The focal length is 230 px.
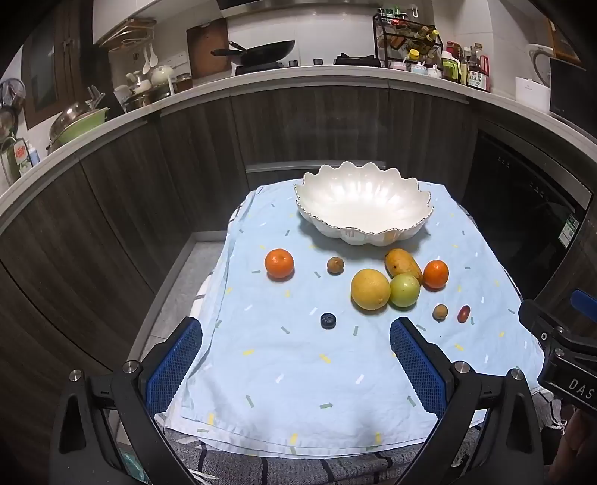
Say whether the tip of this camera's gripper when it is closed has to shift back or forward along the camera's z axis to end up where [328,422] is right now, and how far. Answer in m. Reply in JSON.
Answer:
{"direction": "forward", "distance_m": 0.073}

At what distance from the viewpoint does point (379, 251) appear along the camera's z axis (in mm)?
396

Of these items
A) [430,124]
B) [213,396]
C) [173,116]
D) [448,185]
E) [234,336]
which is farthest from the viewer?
[448,185]

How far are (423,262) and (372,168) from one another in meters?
0.276

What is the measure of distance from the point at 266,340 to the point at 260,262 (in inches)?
5.84

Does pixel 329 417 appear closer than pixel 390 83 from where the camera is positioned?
Yes

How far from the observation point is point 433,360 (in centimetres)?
6.7

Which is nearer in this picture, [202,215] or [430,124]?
[430,124]

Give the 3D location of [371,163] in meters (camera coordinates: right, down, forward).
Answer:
(0.187, -0.224, 0.519)

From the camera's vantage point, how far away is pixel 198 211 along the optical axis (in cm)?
107.5

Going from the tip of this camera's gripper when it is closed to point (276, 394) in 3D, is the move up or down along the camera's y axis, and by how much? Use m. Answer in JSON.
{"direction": "down", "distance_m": 0.131}

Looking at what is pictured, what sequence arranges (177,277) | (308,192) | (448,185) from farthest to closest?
(177,277)
(448,185)
(308,192)

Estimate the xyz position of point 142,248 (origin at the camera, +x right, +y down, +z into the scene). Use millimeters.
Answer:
(-619, -23, 778)

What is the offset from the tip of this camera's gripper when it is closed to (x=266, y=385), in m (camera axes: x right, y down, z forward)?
(-0.035, 0.124, 0.111)

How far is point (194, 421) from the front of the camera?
0.200m

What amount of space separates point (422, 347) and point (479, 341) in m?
0.282

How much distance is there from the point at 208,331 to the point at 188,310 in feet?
2.361

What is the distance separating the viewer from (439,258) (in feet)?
1.195

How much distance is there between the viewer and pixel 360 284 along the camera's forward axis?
0.293m

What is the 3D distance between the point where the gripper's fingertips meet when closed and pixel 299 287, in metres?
0.223

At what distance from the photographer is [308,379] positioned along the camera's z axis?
24.5cm

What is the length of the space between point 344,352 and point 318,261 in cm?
17.0

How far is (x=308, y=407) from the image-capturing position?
21.9cm

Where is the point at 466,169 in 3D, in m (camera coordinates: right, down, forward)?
(0.738, -0.367, 0.739)

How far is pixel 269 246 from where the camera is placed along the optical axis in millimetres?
428

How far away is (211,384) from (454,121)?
1.086m
